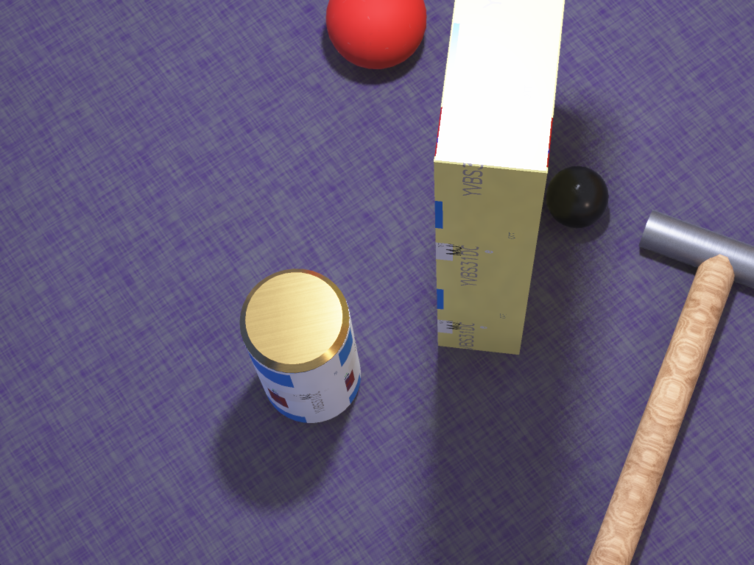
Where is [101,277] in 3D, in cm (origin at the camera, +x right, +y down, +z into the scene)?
(-19.3, -0.3, 96.9)

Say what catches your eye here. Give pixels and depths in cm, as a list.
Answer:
- can (302, 344): 81.5 cm
- ball (577, 196): 92.9 cm

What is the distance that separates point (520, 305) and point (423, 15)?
0.252 metres

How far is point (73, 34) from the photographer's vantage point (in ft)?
3.417

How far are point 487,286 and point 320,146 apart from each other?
0.229m

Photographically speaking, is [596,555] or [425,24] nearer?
[596,555]

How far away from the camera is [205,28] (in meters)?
1.038

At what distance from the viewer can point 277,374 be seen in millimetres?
821

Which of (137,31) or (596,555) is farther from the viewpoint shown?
(137,31)

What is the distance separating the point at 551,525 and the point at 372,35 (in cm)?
35.7

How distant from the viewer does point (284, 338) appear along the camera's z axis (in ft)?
2.682

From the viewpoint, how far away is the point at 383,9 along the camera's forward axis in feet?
3.152

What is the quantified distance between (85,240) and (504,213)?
37.8 centimetres

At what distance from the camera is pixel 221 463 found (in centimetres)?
91.7

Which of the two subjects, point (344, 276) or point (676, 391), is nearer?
point (676, 391)

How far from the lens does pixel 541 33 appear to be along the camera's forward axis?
694mm

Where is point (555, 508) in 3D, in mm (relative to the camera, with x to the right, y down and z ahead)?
(116, 147, 896)

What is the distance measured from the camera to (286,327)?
0.820m
